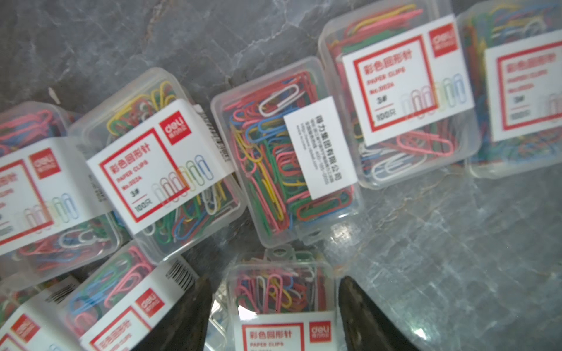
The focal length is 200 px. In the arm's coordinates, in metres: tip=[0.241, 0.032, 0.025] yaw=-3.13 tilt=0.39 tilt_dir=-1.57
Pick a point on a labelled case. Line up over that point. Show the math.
Labelled case: pixel (447, 140)
Spot straight below the gripper: (276, 287)
Error right in the picture ≈ 0.073 m
Error up in the picture ≈ 0.066 m
Picture right, in the arm's axes = (cos(yaw), sin(yaw)) = (cos(-3.13), sin(-3.13)) = (-1.000, -0.012)
Picture up, in the arm's axes = (-sin(yaw), cos(yaw)) = (0.012, -1.000)
Move = error right × picture right + error up × picture up = 0.073 × (-1.000, -0.012) + 0.066 × (0.012, -1.000) = (-0.072, -0.067) m
New position = tip + move = (0.241, 0.032) + (-0.072, -0.067) = (0.169, -0.035) m
Distance to move = √((-0.072)² + (-0.067)²) = 0.098 m
Lined up before moving (within 0.02 m)? 0.098 ≥ 0.02, so no
